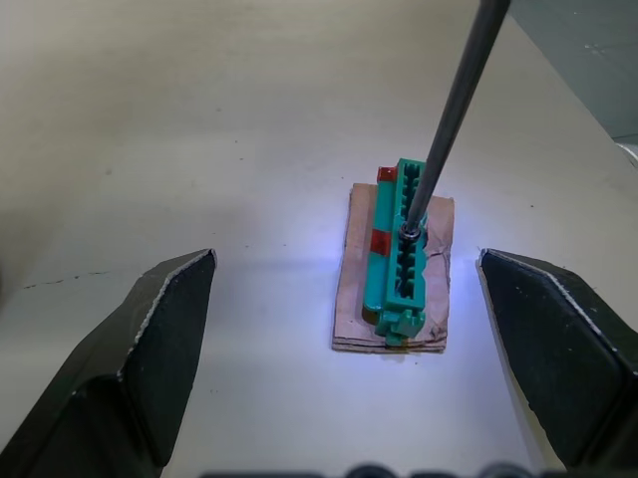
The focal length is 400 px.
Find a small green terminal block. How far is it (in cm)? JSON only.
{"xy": [395, 283], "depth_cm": 8.7}
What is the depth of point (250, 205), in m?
0.115
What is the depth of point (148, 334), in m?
0.066
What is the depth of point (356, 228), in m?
0.109
